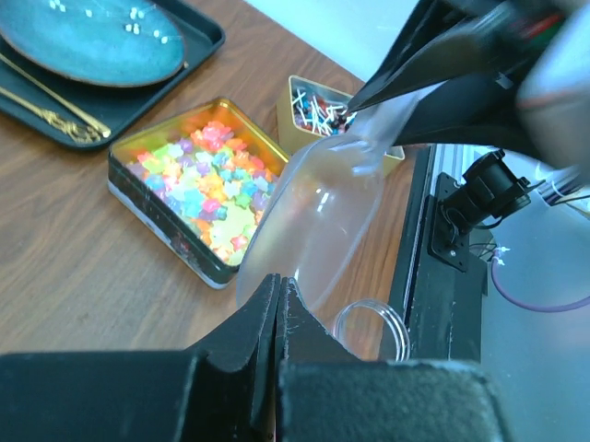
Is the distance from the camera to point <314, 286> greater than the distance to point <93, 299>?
No
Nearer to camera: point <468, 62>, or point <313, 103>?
Point <468, 62>
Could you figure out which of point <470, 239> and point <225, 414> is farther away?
Point <470, 239>
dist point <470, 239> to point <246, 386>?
613 millimeters
